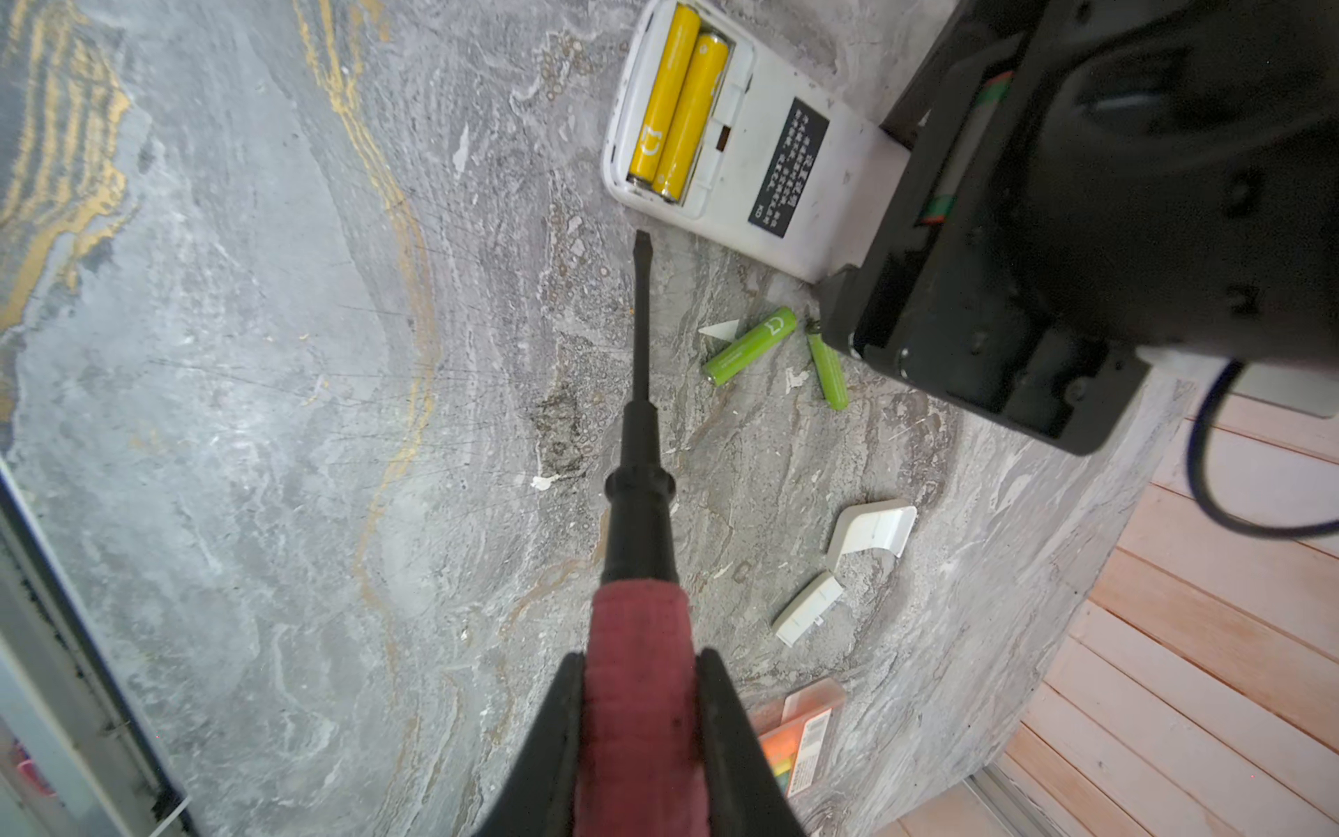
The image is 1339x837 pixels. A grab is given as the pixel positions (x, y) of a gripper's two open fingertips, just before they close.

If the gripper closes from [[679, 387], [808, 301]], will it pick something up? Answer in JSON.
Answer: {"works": true}

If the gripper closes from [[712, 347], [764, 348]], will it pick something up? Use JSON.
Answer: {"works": false, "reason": "too_narrow"}

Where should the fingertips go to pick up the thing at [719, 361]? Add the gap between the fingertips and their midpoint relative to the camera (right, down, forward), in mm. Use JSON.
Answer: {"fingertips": [[732, 310], [757, 374]], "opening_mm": 32, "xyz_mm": [46, -26, 198]}

